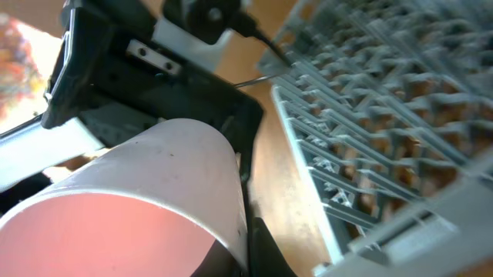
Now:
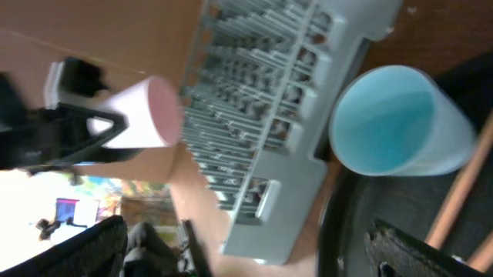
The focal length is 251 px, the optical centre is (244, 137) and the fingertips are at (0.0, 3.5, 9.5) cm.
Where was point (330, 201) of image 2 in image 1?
out of view
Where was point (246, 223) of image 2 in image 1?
[372, 258]
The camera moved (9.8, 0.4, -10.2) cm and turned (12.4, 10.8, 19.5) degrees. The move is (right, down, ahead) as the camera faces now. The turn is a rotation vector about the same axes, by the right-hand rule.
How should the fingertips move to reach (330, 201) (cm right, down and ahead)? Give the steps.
Same point in image 1: out of view, so can't triangulate
Estimated depth ≈ 27.7 cm
Right of the camera = (x - centre x) · depth / focal length = (330 - 244) · 27.7 / 251 = 9.5 cm
Down from the camera = (y - centre y) · depth / focal length = (201 - 137) · 27.7 / 251 = 7.1 cm
Offset = (right, down, depth) - fingertips = (9.5, 7.1, 27.7) - (0.0, 3.5, 9.5) = (9.5, 3.6, 18.2) cm
Between the fingers? no
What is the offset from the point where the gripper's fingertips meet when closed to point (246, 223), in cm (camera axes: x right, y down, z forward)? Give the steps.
Same point in image 1: (372, 258)
Lens distortion: small
Without the rotation = (372, 258) rotated by (-12.4, -10.8, -19.5) degrees = (370, 271)
Disparity in x = 370 - 246 = 124 px
Pixels from centre = 370 - 244 = 126 px
Depth = (focal length · move right - pixels from centre · move ahead) / disparity = (251 · 9.8 - 126 · (-10.2)) / 124 = (2459.8 - (-1285.2)) / 124 = 3745 / 124 = 30.2 cm
Right of the camera = (x - centre x) · depth / focal length = (246 - 244) · 30.2 / 251 = 0.2 cm
Down from the camera = (y - centre y) · depth / focal length = (223 - 137) · 30.2 / 251 = 10.3 cm
Offset = (right, down, depth) - fingertips = (0.2, 10.3, 30.2) - (0.0, 3.5, 9.5) = (0.2, 6.8, 20.7) cm
Between the fingers? no
